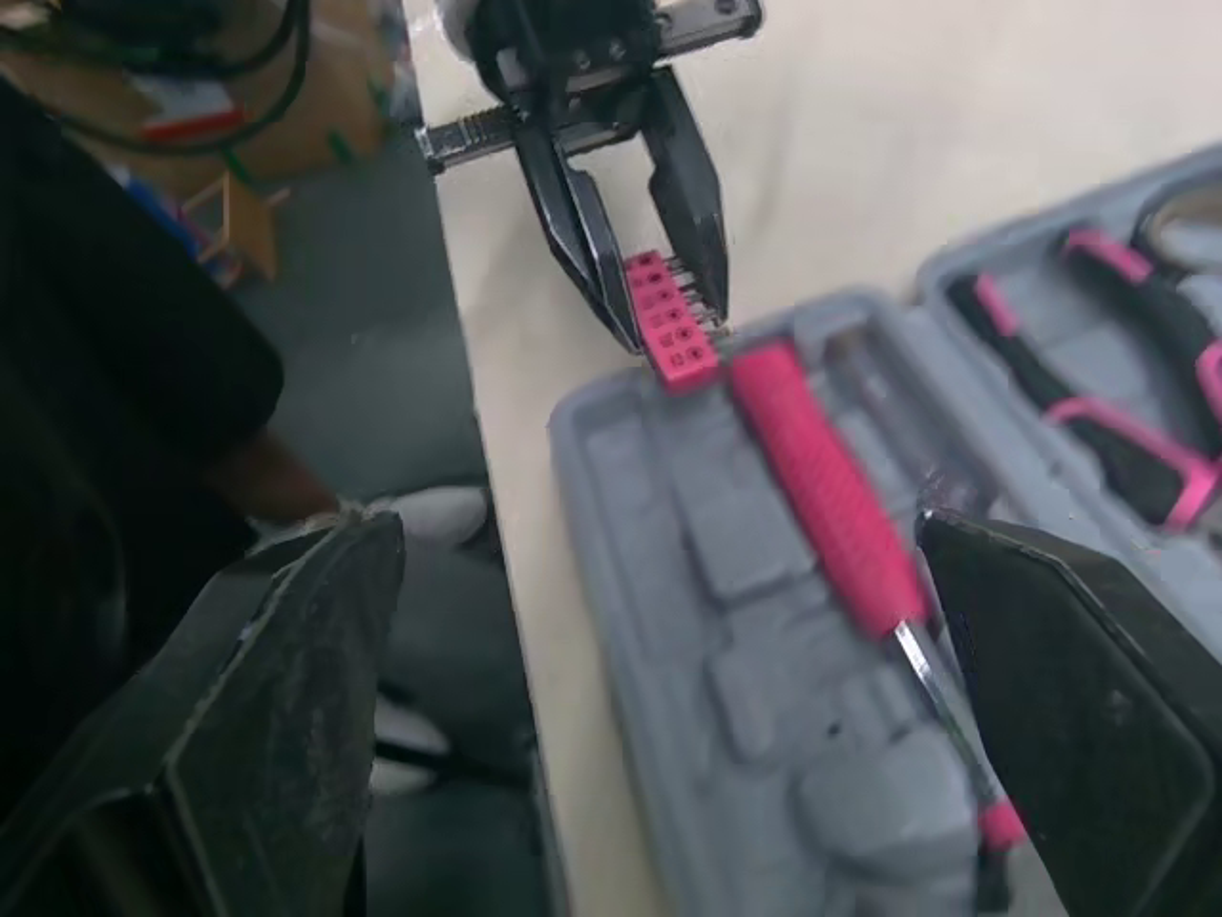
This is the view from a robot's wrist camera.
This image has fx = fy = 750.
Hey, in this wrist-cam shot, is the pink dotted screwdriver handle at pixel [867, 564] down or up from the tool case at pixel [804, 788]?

Up.

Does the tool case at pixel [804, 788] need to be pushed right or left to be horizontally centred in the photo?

Left.

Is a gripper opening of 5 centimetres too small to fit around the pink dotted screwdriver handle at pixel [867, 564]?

No.

